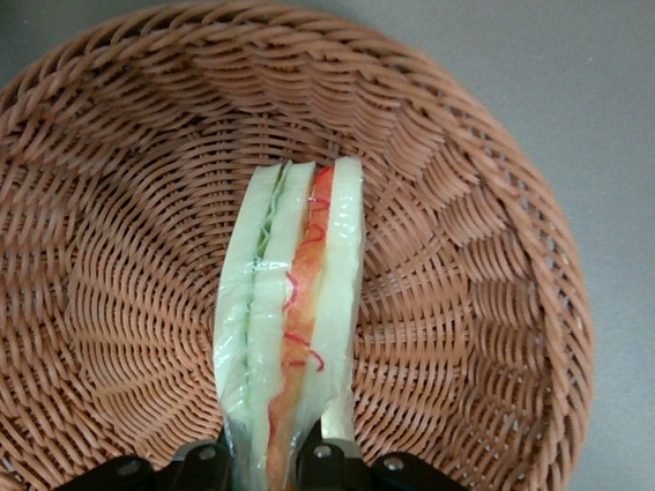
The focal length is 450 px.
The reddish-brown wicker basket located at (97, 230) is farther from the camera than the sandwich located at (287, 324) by 8.6 centimetres.
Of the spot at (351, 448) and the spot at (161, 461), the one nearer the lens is the spot at (351, 448).
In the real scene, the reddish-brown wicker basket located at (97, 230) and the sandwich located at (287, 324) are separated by 14.0 centimetres, point to point.
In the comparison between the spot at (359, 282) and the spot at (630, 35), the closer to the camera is the spot at (359, 282).
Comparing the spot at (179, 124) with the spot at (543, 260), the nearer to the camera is the spot at (543, 260).
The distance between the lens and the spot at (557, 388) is 16.6 centimetres.
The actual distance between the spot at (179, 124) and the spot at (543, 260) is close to 16.8 centimetres.
